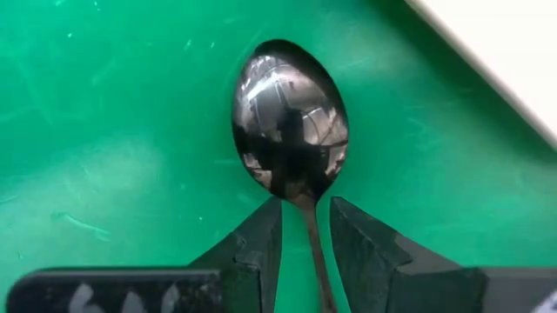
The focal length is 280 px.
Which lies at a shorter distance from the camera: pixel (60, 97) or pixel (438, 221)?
Pixel (60, 97)
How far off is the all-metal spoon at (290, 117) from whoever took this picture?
About 95 mm
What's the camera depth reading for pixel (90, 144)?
About 106 mm
